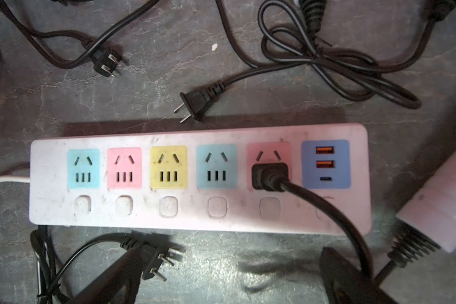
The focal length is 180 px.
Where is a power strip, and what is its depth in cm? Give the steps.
Location: (159, 180)
Endpoints: (30, 182), (369, 178)
Apparent span = √((369 - 30)² + (182 - 178)²) = 339 px
Real span ≈ 29.7 cm
Distance = focal length × real span / apparent span = 180 × 29.7 / 339 = 15.8 cm
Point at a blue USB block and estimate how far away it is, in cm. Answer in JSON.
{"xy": [325, 155], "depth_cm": 13.7}
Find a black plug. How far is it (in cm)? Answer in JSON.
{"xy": [198, 100], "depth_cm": 17.0}
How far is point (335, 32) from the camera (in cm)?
16.8
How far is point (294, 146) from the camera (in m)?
0.14
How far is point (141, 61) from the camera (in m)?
0.20
